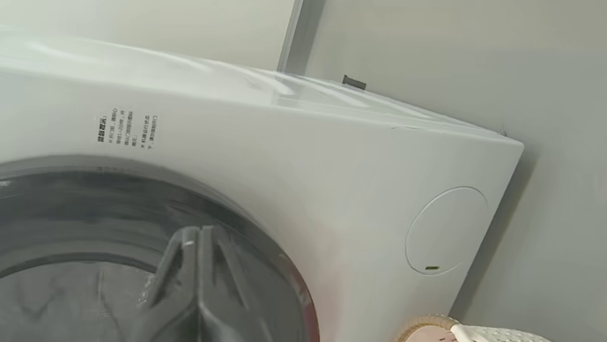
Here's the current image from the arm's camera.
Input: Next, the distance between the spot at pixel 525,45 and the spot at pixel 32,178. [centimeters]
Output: It comes to 57.5 centimeters.
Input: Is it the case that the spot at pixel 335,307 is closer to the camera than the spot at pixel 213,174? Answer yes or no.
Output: no
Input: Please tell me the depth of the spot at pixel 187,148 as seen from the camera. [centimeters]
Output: The spot at pixel 187,148 sits about 38.6 centimeters away.
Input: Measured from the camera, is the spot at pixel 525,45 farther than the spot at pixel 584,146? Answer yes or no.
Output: yes
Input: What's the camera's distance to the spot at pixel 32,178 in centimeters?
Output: Close to 31.4 centimeters.
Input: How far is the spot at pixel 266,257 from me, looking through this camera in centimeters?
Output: Maybe 41.2 centimeters.
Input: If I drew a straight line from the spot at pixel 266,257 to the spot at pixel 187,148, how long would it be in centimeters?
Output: Around 12.7 centimeters, point to point.
